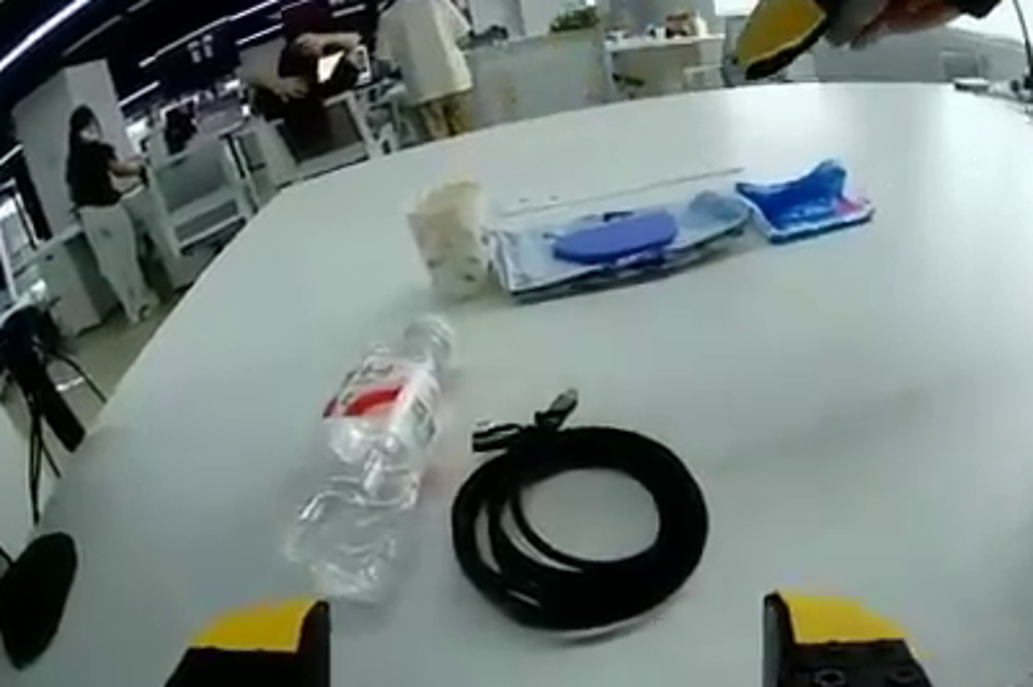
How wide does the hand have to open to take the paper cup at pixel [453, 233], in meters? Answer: 0.056 m
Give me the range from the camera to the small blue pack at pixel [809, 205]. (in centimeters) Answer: 45.0 cm
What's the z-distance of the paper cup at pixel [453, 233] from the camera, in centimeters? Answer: 39.5 cm
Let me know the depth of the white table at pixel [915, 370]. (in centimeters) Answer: 26.7 cm
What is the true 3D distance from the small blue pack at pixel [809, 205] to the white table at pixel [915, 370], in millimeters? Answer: 239 mm
